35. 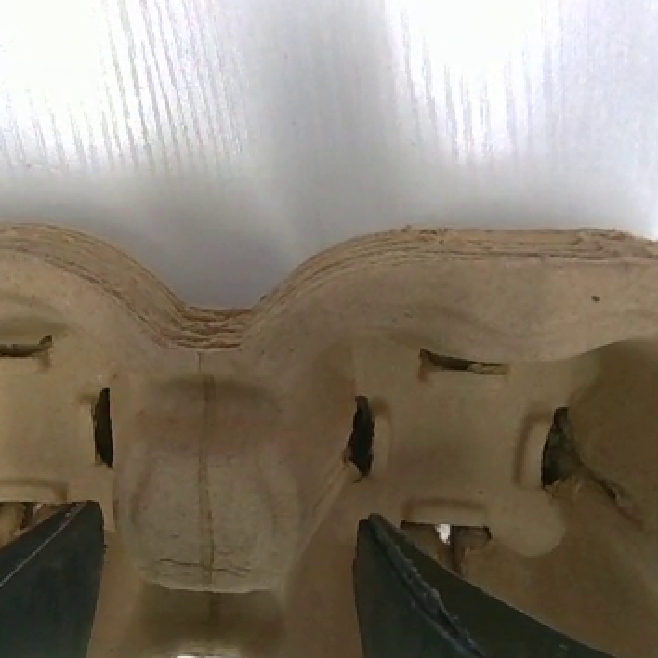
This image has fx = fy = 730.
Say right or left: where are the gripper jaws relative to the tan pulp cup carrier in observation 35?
Left
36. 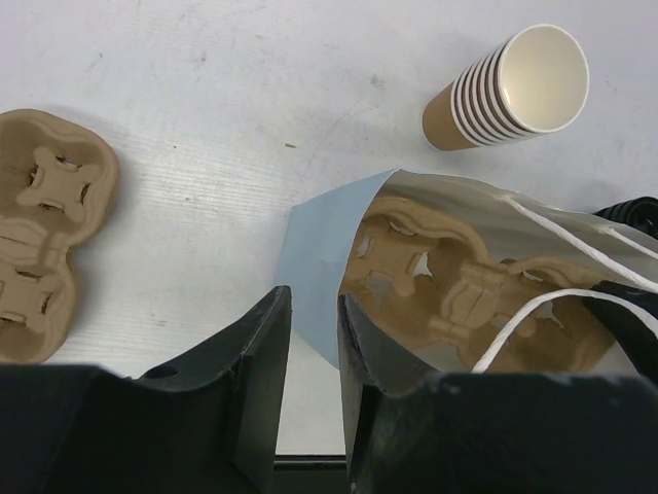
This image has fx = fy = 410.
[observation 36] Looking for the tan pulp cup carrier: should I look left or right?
Left
